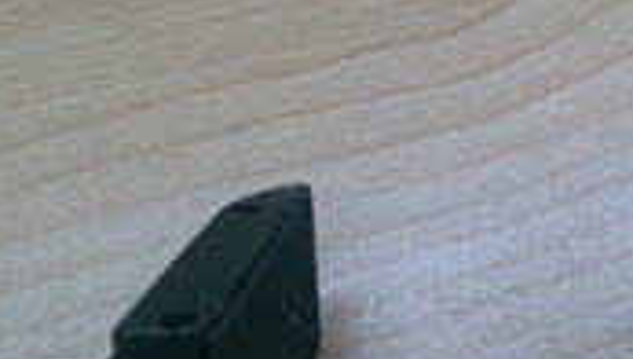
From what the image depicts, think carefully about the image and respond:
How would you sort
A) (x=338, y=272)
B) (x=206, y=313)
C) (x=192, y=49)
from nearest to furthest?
(x=206, y=313), (x=338, y=272), (x=192, y=49)

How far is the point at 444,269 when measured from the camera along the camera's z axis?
113 mm

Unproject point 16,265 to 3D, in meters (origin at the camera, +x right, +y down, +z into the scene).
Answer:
(-0.042, 0.013, 0.125)

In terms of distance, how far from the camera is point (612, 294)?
107 mm

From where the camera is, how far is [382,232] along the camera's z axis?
0.118 metres

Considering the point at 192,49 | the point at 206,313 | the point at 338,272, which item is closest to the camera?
the point at 206,313

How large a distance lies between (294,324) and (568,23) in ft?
0.251

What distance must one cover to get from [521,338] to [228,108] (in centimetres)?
6.0

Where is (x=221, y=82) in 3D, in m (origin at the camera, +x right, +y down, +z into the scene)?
(-0.015, -0.016, 0.136)

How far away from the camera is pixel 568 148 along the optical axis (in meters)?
0.120

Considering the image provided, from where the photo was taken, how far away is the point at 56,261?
124 millimetres

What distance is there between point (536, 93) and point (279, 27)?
0.045m

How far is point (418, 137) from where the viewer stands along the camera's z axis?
0.411 ft

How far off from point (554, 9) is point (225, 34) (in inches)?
2.24

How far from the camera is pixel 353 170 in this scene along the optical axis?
12.4 cm

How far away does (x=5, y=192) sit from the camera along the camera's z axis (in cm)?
13.1

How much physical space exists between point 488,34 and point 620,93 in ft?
0.081

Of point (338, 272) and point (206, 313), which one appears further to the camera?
point (338, 272)

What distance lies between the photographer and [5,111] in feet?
0.457

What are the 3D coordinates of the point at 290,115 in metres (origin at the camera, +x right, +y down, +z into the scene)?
(-0.003, -0.010, 0.131)

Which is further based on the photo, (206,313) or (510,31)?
(510,31)

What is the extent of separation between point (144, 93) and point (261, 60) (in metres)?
0.019
